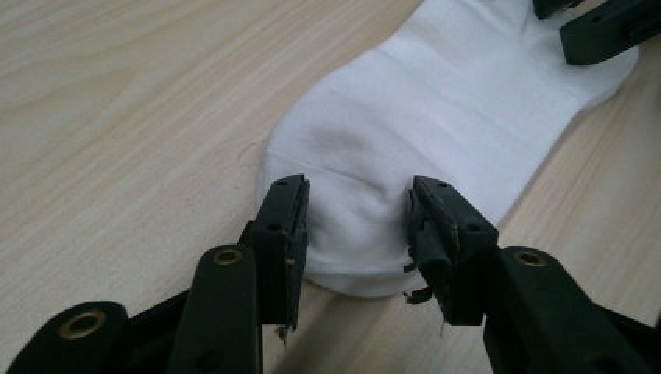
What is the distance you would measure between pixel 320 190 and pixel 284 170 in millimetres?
13

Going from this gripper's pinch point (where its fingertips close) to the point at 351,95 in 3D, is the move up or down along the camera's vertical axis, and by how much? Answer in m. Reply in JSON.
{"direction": "up", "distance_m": 0.040}

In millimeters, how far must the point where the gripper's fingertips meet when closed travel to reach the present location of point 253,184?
38

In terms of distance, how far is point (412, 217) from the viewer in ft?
0.303

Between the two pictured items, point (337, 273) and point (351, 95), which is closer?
point (337, 273)

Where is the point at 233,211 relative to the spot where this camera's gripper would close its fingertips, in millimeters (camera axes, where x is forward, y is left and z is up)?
(2, 43, -1)

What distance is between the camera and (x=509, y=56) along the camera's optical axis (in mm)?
151

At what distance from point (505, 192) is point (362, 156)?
0.175 ft

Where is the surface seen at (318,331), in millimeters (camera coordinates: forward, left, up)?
(102, 4, -44)

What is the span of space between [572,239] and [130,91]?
0.177 meters

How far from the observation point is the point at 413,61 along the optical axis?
140 mm

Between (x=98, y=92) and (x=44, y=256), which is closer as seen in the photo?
(x=44, y=256)

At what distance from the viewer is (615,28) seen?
132mm

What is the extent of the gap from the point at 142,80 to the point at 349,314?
0.119m

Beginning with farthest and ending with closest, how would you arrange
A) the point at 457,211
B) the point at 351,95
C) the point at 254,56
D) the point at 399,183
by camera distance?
the point at 254,56 > the point at 351,95 > the point at 399,183 > the point at 457,211

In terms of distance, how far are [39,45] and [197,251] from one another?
0.112 m

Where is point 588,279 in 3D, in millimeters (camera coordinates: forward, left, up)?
(118, -91, -32)

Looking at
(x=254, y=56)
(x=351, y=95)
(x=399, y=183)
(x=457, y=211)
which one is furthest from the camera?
(x=254, y=56)

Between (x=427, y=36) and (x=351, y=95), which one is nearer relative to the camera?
(x=351, y=95)

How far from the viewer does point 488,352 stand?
0.070 metres

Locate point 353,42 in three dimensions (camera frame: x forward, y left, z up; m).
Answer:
(0.155, -0.010, 0.066)

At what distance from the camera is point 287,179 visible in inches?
3.70

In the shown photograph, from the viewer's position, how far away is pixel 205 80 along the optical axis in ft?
0.452

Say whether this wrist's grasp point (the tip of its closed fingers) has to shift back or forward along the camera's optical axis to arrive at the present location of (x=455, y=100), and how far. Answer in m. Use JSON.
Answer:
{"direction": "forward", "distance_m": 0.020}

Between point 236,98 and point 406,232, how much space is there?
0.086 m

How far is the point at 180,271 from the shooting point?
4.16 inches

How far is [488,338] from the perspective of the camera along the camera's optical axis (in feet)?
0.229
